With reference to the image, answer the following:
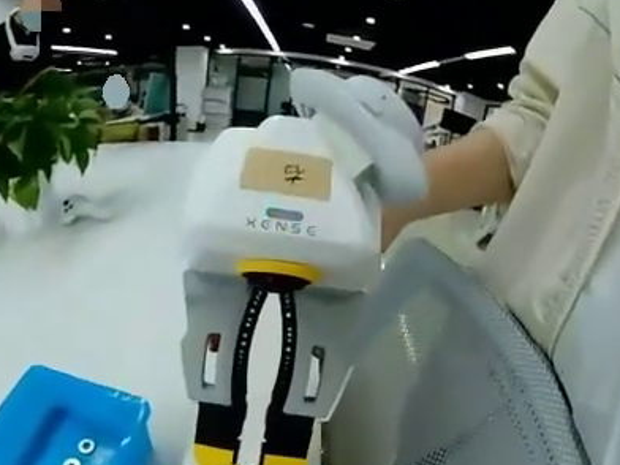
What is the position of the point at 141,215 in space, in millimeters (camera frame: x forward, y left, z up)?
(627, 342, 46)

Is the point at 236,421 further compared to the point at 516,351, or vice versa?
the point at 516,351

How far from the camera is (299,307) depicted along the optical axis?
0.469 feet

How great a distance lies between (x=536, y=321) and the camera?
201mm

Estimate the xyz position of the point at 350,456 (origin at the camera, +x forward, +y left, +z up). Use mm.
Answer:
(241, -43, -189)

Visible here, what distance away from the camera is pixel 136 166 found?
3.366 ft

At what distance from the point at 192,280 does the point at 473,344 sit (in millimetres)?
214

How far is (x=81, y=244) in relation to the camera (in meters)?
0.49

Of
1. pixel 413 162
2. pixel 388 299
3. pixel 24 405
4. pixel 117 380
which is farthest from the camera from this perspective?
pixel 388 299

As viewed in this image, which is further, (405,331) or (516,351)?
(405,331)

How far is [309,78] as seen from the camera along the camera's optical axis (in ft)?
0.33

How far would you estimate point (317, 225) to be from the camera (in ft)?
0.28

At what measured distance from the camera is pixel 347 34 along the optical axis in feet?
15.73

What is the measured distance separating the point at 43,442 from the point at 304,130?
29.7 centimetres

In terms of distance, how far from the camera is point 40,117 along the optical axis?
0.43 meters

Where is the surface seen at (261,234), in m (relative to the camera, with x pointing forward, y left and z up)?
(0.085, 0.012, -0.001)

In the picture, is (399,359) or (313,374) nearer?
(313,374)

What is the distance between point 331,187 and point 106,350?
12.66 inches

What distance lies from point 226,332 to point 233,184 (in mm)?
77

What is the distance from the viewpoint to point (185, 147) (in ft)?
4.60

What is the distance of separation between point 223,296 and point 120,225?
547mm

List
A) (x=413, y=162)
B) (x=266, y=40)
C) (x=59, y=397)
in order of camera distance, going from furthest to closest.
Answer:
(x=266, y=40)
(x=59, y=397)
(x=413, y=162)

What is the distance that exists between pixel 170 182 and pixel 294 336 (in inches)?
33.14
